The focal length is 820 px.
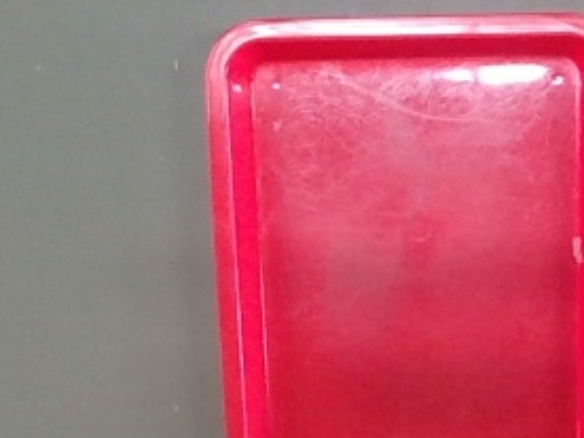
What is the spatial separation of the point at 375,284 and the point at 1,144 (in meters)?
0.273

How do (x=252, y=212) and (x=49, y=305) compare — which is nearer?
(x=252, y=212)

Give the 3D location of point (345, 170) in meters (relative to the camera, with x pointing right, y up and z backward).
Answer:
(0.038, 0.033, -0.558)

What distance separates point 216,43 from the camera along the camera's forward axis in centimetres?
53.4

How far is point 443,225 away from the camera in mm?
549

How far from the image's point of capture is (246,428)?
562 millimetres

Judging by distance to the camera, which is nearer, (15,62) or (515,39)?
(515,39)

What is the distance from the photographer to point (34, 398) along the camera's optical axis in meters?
0.620

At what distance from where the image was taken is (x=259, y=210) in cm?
57.1

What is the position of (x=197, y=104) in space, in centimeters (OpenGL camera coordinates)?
(-6.1, 7.6, -57.3)

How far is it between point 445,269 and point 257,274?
129mm

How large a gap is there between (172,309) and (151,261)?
37mm

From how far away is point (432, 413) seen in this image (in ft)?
1.849

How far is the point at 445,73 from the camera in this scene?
1.764 feet

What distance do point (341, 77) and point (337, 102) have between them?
1.7cm

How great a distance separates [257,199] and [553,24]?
227 mm

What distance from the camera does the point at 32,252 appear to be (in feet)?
1.995

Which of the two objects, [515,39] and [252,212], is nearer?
[515,39]

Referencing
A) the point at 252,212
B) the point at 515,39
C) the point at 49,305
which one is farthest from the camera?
the point at 49,305

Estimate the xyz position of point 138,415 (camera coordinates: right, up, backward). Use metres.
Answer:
(-0.107, -0.141, -0.607)

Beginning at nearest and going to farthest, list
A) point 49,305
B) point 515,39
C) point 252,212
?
point 515,39 < point 252,212 < point 49,305

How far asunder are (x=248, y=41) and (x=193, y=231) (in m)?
0.138

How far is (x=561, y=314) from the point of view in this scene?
53.9cm
